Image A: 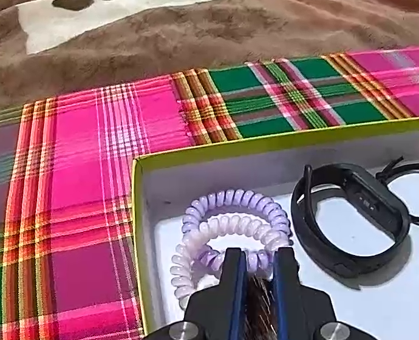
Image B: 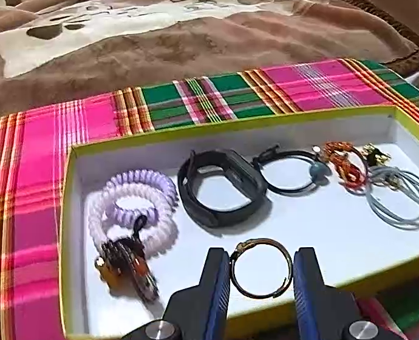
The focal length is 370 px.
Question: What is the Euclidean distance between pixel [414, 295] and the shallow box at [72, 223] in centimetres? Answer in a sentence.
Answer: The shallow box at [72, 223] lies at a distance from pixel [414, 295] of about 21.5 cm.

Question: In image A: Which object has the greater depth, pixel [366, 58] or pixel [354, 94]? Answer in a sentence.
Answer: As for pixel [366, 58] and pixel [354, 94], the farther away is pixel [366, 58].

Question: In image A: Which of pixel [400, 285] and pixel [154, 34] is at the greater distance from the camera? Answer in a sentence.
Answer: When pixel [400, 285] and pixel [154, 34] are compared by camera distance, the farther is pixel [154, 34].

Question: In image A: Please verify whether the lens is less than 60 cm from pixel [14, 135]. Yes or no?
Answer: yes

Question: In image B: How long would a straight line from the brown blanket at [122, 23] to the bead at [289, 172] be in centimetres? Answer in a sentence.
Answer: The brown blanket at [122, 23] and the bead at [289, 172] are 56.5 cm apart.

